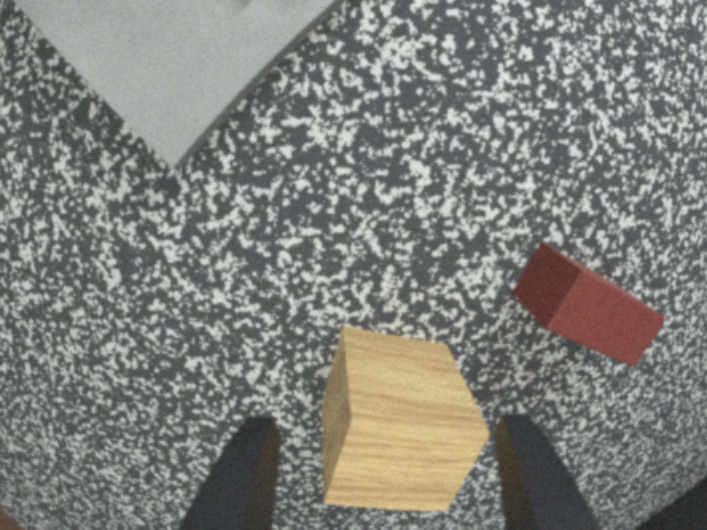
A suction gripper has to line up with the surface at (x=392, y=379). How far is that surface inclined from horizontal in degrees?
90
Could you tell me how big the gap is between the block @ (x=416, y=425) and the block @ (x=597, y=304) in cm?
4.5
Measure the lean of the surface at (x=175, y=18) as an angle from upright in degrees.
90
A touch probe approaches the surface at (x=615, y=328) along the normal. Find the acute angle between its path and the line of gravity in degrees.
0
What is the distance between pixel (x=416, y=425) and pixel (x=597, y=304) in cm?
10.0
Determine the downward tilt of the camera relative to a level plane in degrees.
69
